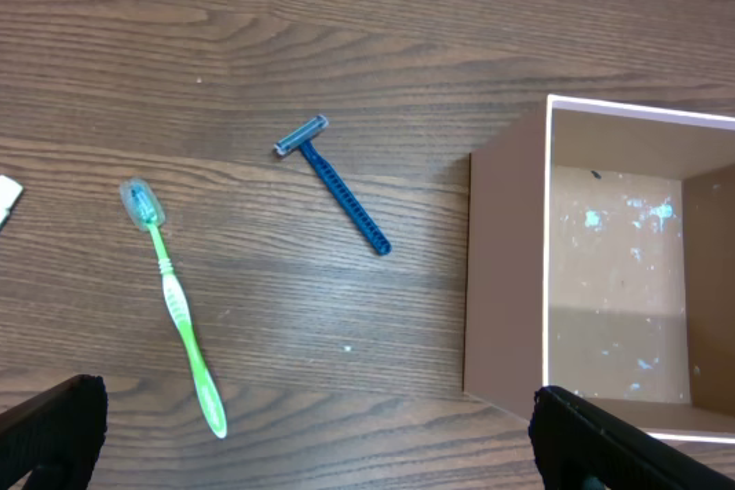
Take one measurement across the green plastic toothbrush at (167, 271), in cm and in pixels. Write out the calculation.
True size ~ 18.0 cm
Endpoints: (133, 180), (226, 427)
Size in pixels = sqrt((226 - 133)**2 + (427 - 180)**2) = 264 px
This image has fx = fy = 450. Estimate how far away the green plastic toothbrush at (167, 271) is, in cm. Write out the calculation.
Depth = focal length * true size / size in pixels = 450 * 18.0 / 264 = 30.7 cm
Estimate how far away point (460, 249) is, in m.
0.343
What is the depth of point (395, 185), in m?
0.345
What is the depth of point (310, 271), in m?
0.329
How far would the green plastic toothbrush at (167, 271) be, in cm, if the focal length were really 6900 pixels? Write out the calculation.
Depth = focal length * true size / size in pixels = 6900 * 18.0 / 264 = 470.5 cm
